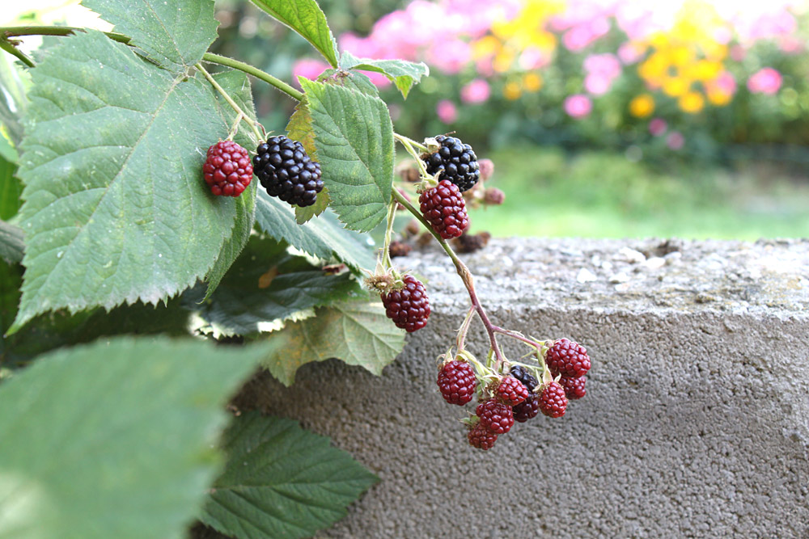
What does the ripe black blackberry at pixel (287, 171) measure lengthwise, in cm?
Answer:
2.1cm
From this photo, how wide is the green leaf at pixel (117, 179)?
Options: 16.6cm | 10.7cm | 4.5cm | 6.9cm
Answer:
6.9cm
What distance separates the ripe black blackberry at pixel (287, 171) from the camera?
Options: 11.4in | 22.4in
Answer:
11.4in
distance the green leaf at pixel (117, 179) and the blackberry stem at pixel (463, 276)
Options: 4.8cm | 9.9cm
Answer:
9.9cm
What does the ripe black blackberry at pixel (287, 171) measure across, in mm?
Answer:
15mm
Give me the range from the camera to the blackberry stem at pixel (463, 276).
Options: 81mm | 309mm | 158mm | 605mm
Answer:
309mm
